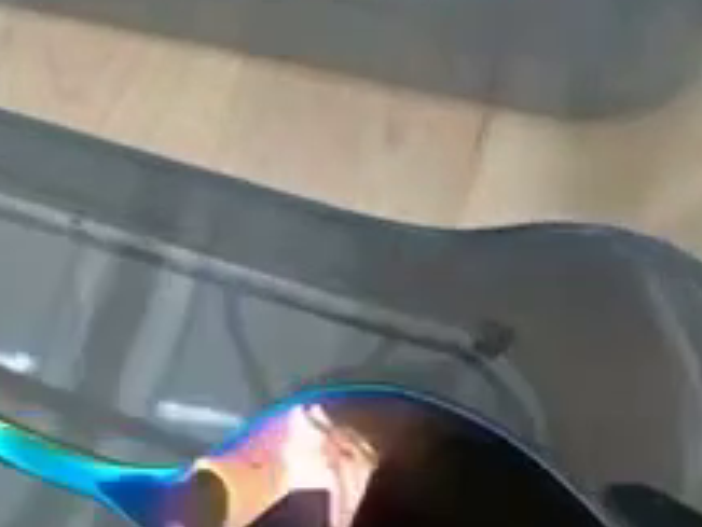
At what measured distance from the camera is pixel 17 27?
201mm

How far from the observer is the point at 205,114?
0.631 ft

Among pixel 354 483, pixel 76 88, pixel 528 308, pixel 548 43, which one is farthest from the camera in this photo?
pixel 76 88

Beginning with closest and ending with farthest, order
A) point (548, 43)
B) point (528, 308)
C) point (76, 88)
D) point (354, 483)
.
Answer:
1. point (354, 483)
2. point (548, 43)
3. point (528, 308)
4. point (76, 88)

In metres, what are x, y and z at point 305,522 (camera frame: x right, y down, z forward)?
(-0.004, 0.023, 0.094)

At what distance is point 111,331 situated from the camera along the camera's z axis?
0.188 metres

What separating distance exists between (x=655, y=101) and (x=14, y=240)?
0.116m

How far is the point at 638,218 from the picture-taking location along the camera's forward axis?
177mm

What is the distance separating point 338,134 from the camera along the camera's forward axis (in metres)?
0.188

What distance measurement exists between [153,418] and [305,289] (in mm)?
35

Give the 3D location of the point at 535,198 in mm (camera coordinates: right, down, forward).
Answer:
(31, -11, 180)

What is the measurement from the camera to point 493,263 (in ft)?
0.568

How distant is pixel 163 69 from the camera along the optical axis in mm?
195

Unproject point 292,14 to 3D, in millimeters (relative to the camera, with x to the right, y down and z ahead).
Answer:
(-9, -37, 159)

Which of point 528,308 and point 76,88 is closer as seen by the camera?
point 528,308

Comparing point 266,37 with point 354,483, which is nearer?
point 354,483

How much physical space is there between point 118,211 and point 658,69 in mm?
96

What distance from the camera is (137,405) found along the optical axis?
0.604ft

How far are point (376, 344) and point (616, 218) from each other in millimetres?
46

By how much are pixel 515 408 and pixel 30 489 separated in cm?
8.7

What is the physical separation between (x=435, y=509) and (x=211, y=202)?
10.8cm

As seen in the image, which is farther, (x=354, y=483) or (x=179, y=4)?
(x=179, y=4)

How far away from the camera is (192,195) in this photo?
19.0cm
